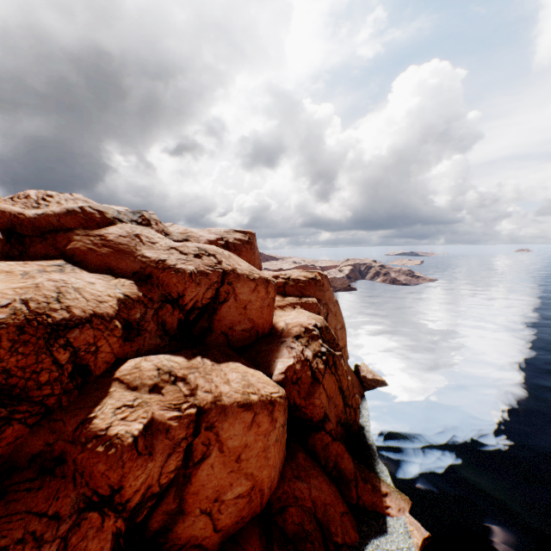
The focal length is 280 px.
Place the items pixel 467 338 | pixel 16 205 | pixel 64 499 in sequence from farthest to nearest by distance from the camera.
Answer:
pixel 467 338, pixel 16 205, pixel 64 499

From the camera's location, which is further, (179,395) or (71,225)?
(71,225)

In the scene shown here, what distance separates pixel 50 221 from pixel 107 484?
81.9 feet

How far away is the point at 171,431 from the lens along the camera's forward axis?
59.3ft

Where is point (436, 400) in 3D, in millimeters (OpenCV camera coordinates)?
(25964, 20148, 44312)

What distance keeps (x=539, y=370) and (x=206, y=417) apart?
2531 inches

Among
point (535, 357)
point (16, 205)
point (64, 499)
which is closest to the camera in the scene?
point (64, 499)

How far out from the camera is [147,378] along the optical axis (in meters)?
20.3

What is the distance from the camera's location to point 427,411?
41906 millimetres

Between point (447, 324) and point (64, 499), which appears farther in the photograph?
point (447, 324)

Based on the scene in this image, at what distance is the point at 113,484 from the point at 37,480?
12.7 ft

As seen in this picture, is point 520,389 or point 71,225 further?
point 520,389

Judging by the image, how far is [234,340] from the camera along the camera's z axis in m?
33.1

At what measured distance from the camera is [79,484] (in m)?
15.6

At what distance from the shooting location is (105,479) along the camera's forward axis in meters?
15.6

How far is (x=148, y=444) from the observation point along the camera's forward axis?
56.9ft

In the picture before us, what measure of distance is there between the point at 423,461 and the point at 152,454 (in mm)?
31749

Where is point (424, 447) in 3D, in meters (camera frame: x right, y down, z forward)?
(18.88, 21.84, 35.03)

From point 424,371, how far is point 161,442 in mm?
51649

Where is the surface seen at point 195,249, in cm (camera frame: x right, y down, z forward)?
(-954, -311, 3266)

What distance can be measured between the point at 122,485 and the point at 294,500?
555 inches

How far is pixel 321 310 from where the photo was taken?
5128 cm

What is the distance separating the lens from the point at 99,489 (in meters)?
15.6
